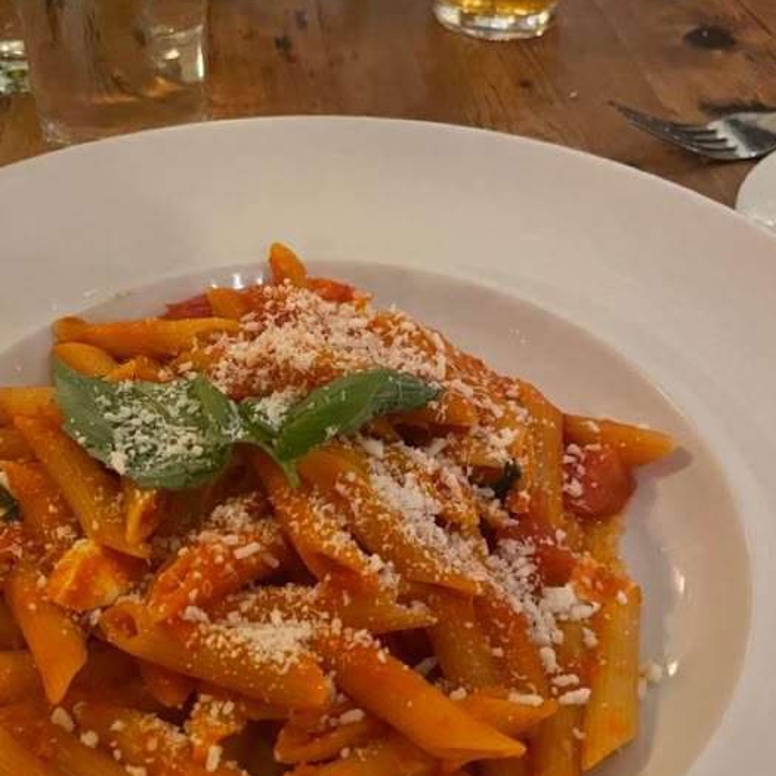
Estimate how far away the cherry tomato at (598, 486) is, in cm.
33.9
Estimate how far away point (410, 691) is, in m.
0.260
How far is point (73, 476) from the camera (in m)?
0.303
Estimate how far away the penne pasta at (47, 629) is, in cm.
27.4
